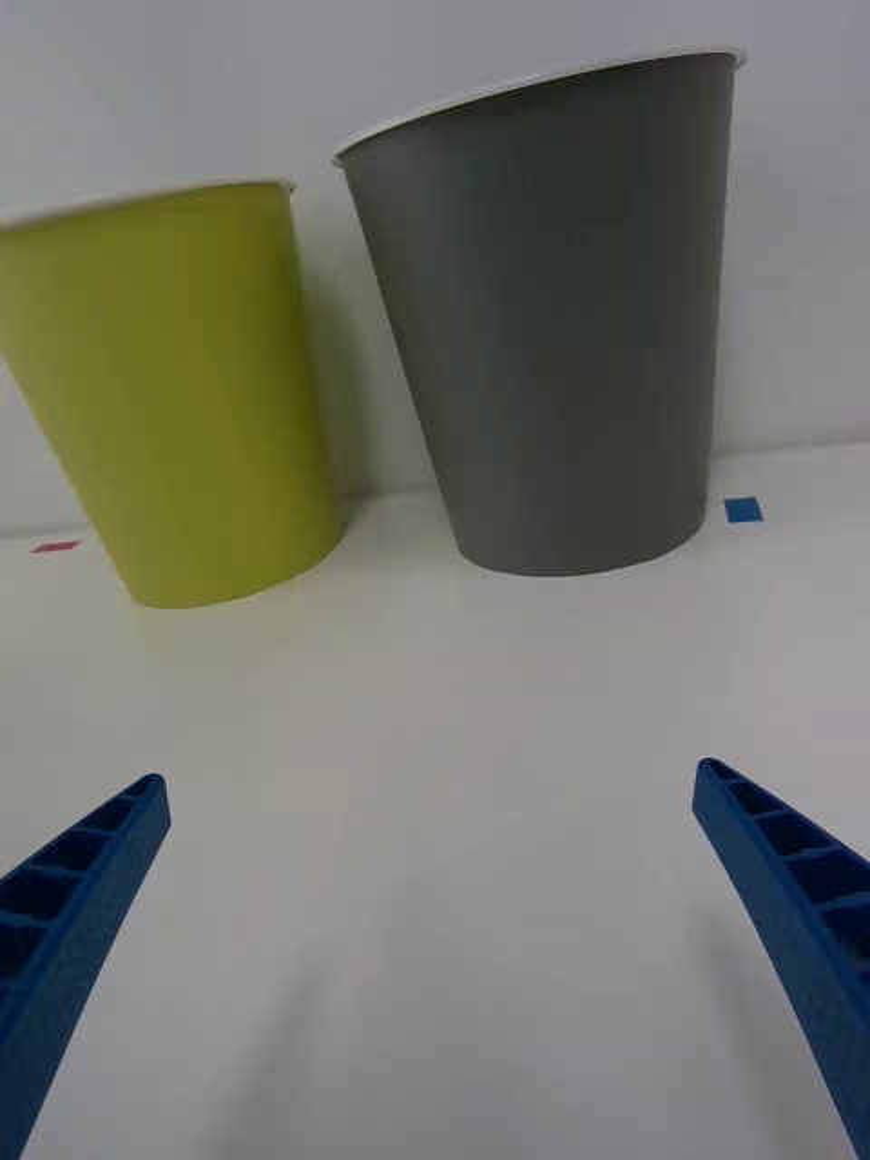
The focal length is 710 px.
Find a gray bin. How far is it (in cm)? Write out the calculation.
Position in the image: (551, 299)
Edge pixels: (533, 84), (671, 548)
Size in pixels = √((671 - 533)² + (548 - 84)²) = 484 px
Physical size ≈ 23.3 cm
Depth = focal length · physical size / size in pixels = 710 · 23.3 / 484 = 34.2 cm
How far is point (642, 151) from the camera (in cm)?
29.4
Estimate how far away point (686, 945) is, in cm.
19.0
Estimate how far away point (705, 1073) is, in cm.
16.2
